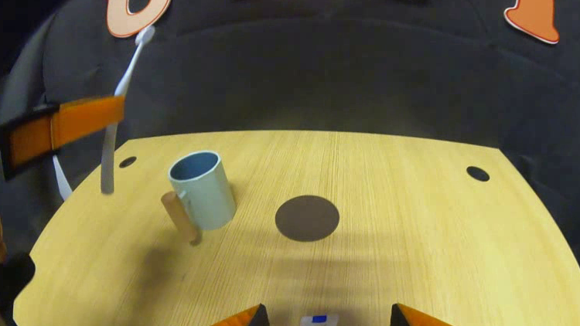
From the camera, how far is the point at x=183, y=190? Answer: 314 millimetres
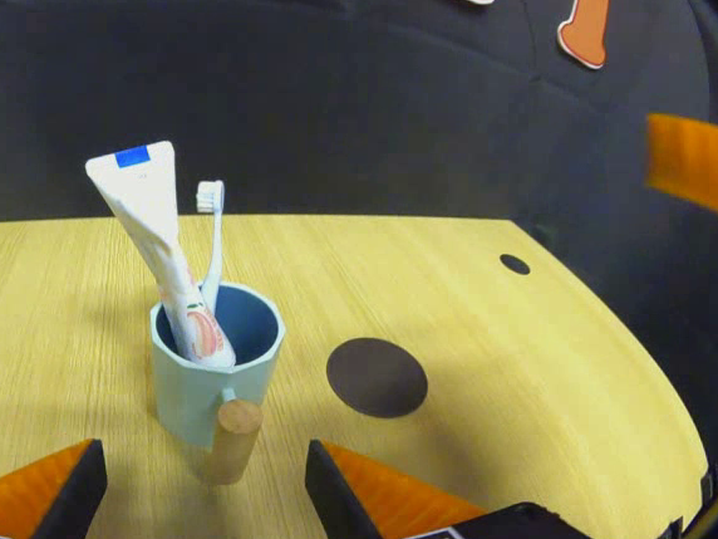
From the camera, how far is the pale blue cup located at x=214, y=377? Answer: 206 millimetres
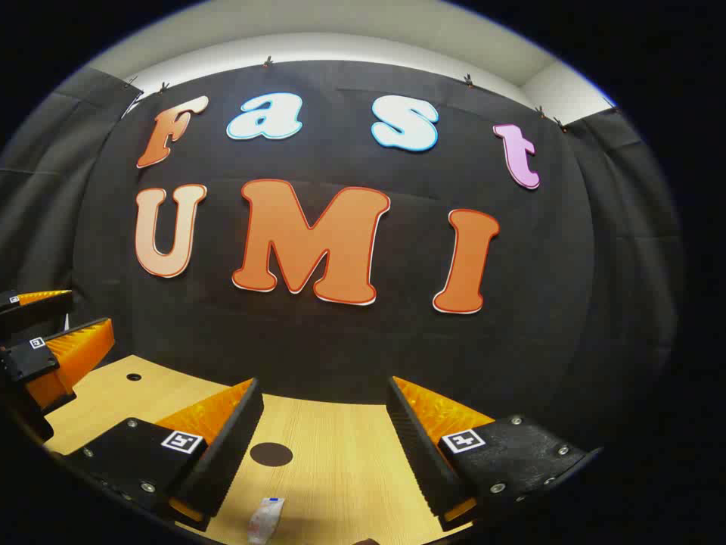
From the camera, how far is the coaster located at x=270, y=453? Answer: 362 millimetres
